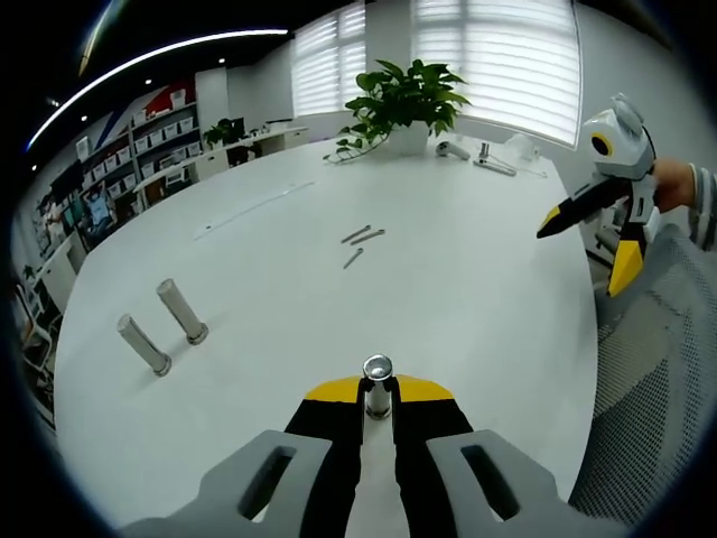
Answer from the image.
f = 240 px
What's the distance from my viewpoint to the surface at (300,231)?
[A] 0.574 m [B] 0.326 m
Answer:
B
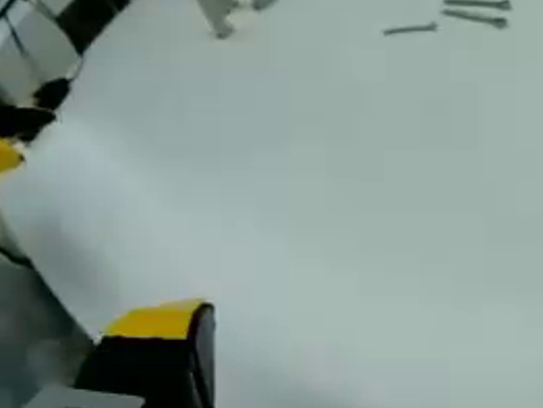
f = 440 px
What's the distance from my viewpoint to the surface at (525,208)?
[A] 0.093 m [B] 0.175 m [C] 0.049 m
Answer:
B
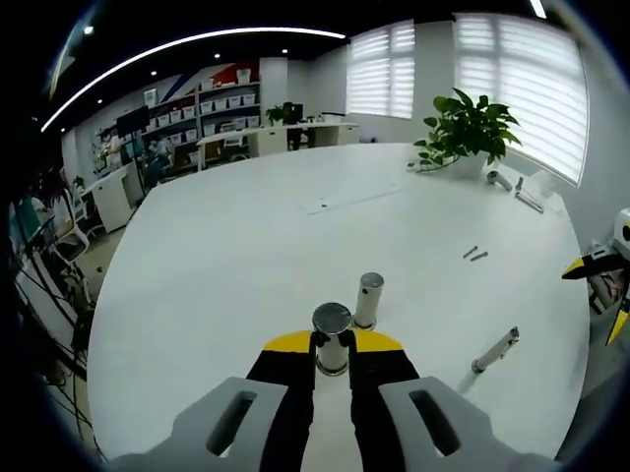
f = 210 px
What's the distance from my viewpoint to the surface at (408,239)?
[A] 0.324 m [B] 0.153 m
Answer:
A
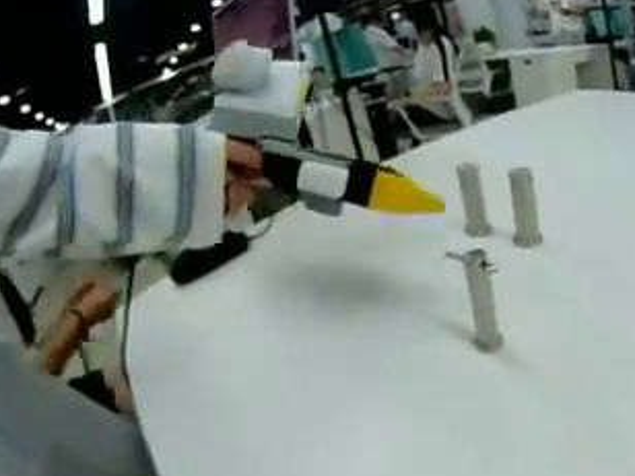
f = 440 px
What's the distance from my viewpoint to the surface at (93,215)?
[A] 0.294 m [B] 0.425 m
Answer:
A
